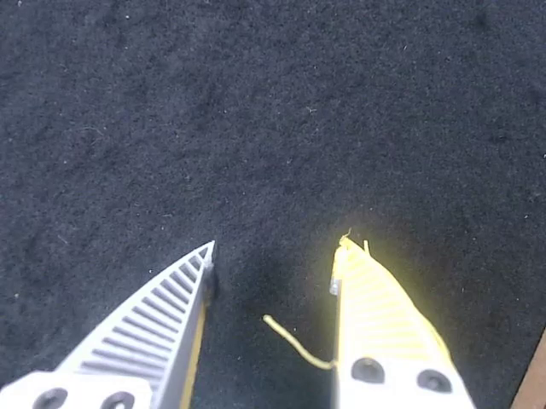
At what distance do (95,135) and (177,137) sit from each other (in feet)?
0.11

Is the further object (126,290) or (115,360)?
(126,290)

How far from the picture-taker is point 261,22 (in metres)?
0.18

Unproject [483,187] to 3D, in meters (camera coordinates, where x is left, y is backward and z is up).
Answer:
(-0.099, -0.175, 0.005)

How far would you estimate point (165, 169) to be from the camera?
0.16 meters

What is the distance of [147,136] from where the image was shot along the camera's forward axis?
6.40 inches

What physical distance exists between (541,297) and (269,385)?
0.12 metres

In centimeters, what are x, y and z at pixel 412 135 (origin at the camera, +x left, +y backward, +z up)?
(-6.8, -17.6, 2.9)

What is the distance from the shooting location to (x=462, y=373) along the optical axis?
0.514 feet

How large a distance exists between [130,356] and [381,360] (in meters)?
0.05

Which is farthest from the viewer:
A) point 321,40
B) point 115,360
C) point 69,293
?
point 321,40

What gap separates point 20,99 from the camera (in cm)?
16.1

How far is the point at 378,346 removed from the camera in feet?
0.28

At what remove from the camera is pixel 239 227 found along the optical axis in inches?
6.24

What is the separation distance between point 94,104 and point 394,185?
13.3 cm

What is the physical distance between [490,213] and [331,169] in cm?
7.4

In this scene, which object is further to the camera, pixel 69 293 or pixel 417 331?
pixel 69 293

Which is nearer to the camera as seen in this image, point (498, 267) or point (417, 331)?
point (417, 331)

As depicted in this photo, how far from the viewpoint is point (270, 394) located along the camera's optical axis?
146 mm

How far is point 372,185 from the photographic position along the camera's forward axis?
6.65 inches

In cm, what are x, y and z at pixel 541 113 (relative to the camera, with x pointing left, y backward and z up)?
(-13.4, -18.7, 4.1)

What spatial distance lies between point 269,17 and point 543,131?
0.14 meters

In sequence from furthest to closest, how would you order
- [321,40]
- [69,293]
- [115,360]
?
[321,40] > [69,293] > [115,360]
